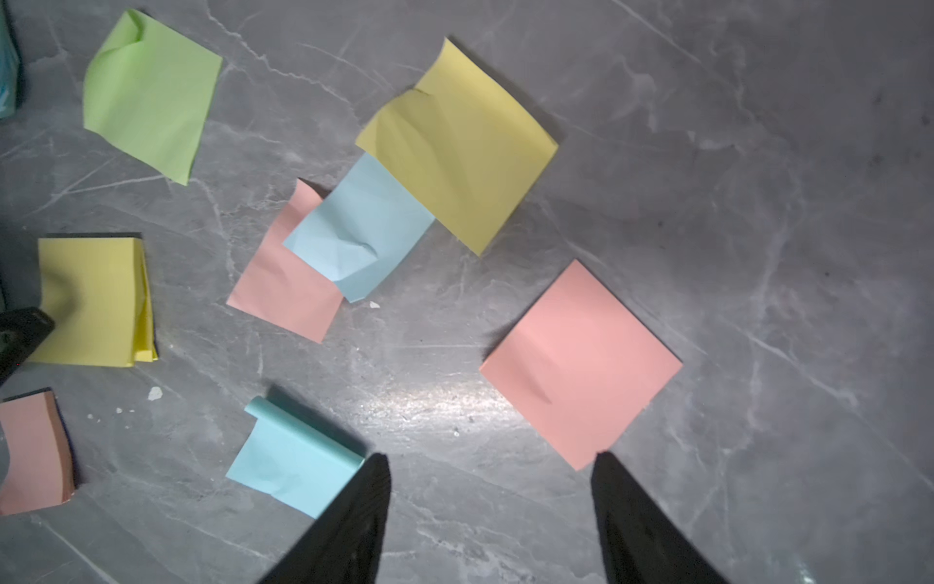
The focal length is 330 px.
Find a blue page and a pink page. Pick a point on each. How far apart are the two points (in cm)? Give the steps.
Blue page: at (355, 238), depth ≈ 18.0 cm
Pink page: at (579, 366), depth ≈ 17.6 cm
Difference in the image plane ≈ 13.8 cm
Depth difference = 18.0 - 17.6 = 0.4 cm
Total distance = √(difference in the image plane² + depth difference²) = √(13.8² + 0.4²) = 13.8 cm
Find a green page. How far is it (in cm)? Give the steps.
Position in the image: (151, 78)
Edge pixels: (123, 150), (186, 38)
Size in pixels = √((186 - 123)² + (150 - 38)²) = 129 px
Actual size ≈ 7.7 cm
Distance = focal length × actual size / size in pixels = 330 × 7.7 / 129 = 19.7 cm
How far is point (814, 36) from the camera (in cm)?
14.4
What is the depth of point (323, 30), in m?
0.177
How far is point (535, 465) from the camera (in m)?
0.192
